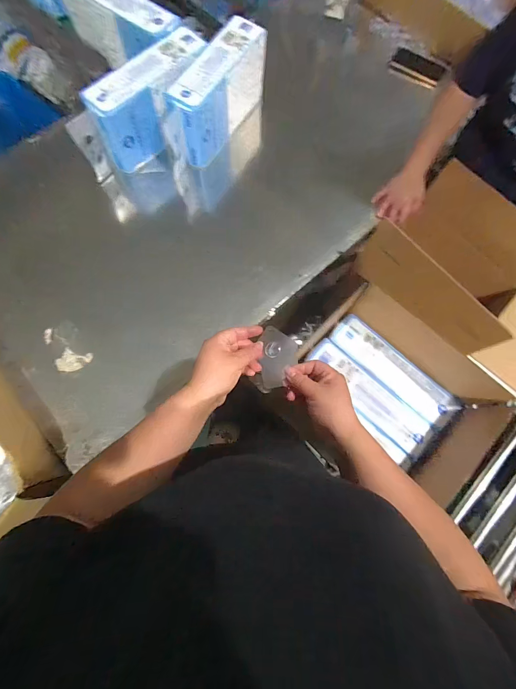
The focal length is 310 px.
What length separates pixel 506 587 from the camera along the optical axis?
0.86 metres

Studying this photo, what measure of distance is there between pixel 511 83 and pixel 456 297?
0.40 m

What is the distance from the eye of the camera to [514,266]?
751 millimetres

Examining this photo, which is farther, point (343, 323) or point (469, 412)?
point (469, 412)

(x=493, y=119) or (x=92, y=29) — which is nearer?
(x=493, y=119)

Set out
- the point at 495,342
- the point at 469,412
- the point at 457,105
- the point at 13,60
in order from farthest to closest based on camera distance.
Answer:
the point at 13,60, the point at 469,412, the point at 457,105, the point at 495,342

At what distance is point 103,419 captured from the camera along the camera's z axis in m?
0.63

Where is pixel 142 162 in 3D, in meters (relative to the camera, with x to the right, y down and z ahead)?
(-0.295, -0.466, 0.795)

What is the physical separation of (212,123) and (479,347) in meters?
0.77

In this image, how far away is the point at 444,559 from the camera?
13.01 inches

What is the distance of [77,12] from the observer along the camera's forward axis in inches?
30.27

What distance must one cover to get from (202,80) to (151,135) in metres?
0.17

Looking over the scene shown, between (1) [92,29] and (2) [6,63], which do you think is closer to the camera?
(1) [92,29]

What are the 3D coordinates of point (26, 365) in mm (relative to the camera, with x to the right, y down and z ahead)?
(-480, 43, 644)

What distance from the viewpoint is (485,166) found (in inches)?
26.78

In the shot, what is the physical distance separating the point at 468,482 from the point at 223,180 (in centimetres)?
119.0

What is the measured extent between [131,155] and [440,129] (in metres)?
0.72

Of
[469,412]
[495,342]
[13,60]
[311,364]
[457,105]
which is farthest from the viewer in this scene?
[13,60]

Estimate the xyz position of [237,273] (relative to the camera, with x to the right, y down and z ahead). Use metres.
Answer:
(-0.051, -0.174, 0.758)

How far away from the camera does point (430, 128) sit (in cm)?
70.3

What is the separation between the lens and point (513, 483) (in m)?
0.95

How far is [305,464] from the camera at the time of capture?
0.46 m

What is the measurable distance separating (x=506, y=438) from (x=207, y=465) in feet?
3.36
